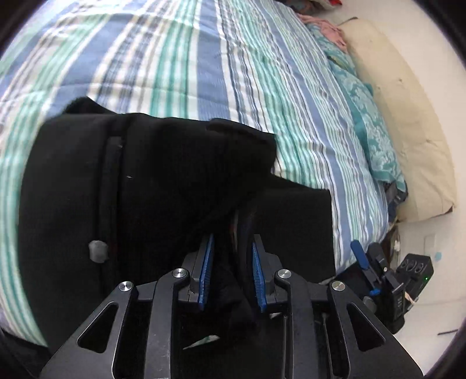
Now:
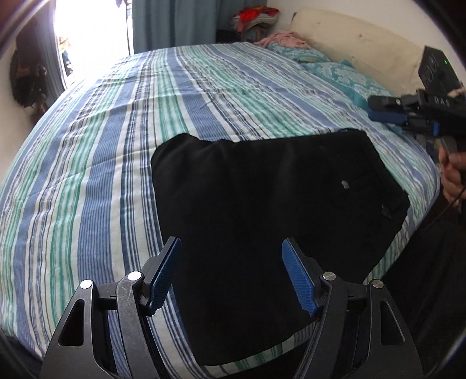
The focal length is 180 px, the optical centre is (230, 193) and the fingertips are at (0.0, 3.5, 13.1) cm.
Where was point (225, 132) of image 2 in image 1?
[226, 101]
